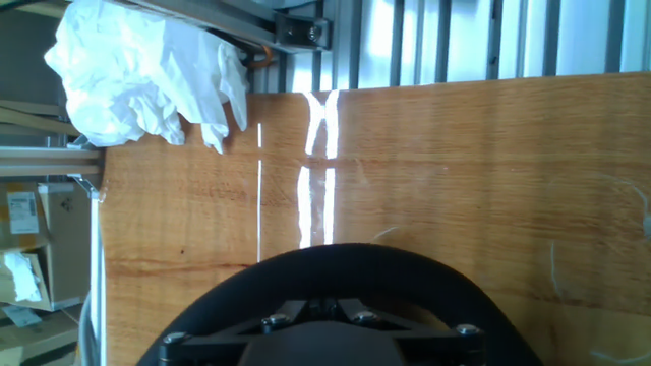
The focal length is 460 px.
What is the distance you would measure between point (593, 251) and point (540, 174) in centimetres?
6.4

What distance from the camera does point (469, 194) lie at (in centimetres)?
36.4

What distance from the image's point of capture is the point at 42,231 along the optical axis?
1380 mm

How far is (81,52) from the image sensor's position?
1.533 feet

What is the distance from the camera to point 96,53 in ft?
1.529

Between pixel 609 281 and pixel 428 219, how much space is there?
13.3 cm

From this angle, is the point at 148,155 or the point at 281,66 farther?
the point at 148,155

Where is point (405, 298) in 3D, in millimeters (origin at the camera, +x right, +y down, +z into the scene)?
(45, 70, 270)

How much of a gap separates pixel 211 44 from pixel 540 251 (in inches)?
13.32

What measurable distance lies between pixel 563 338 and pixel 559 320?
12 mm

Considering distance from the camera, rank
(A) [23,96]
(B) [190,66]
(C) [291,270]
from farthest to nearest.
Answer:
(A) [23,96]
(B) [190,66]
(C) [291,270]

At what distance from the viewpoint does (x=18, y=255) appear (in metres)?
1.385

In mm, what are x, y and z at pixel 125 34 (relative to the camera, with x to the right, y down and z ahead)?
(-202, -144, 459)

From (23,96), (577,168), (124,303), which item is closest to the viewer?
(577,168)

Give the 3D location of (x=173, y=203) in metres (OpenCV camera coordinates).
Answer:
(-0.176, 0.029, 0.523)

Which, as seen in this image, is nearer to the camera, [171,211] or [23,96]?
[171,211]

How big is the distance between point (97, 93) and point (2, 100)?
1381 mm

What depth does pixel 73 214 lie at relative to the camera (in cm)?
145.9

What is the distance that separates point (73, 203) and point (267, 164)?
4.110 ft

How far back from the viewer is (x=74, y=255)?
145.3cm

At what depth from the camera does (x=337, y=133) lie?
1.379 feet

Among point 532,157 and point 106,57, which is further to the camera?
point 106,57

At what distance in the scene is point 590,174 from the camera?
32.4 cm
